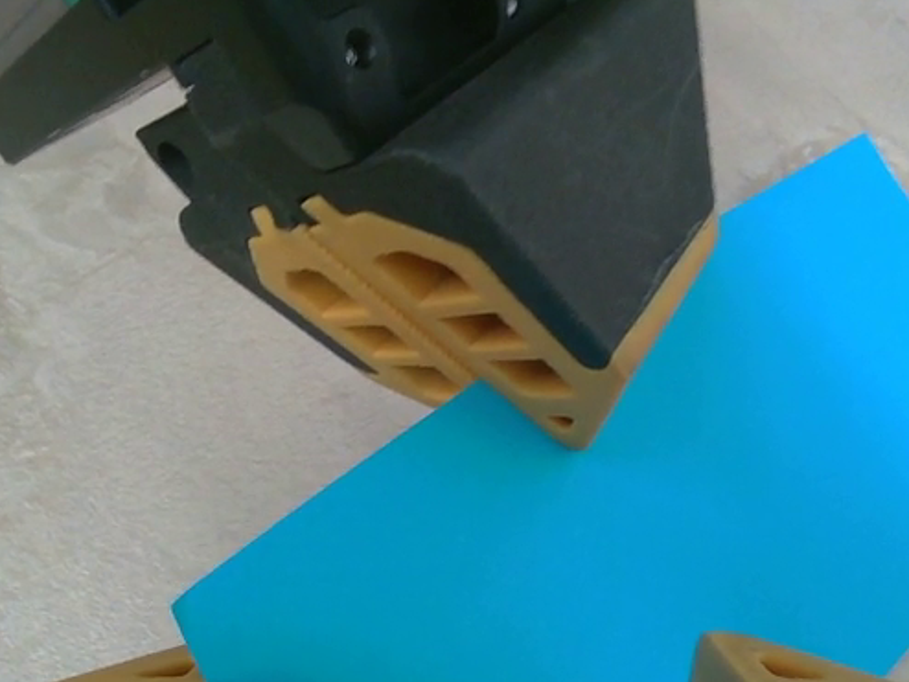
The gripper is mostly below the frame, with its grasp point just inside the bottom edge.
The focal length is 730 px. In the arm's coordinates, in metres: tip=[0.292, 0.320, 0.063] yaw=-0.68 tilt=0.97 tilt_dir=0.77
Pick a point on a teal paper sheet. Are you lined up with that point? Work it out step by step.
Teal paper sheet: pixel (444, 659)
Going straight down, the gripper lands at: (468, 676)
Gap right in the image: about -0.003 m
Gap up in the image: about 0.002 m
Image right, in the arm's axes = (cos(yaw), sin(yaw)) = (cos(-0.68), sin(-0.68)) = (0.778, -0.629)
Image up, in the arm's axes = (-sin(yaw), cos(yaw)) = (0.629, 0.778)
Move = gap right * image right + gap up * image up = -0.003 * (0.778, -0.629) + 0.002 * (0.629, 0.778) = (-0.001, 0.003) m
New position = tip + move = (0.292, 0.320) + (-0.001, 0.003) = (0.291, 0.323) m
Distance to move = sqrt((-0.001)^2 + 0.003^2) = 0.003 m
Lined up (within 0.02 m)? 0.003 < 0.02, so yes
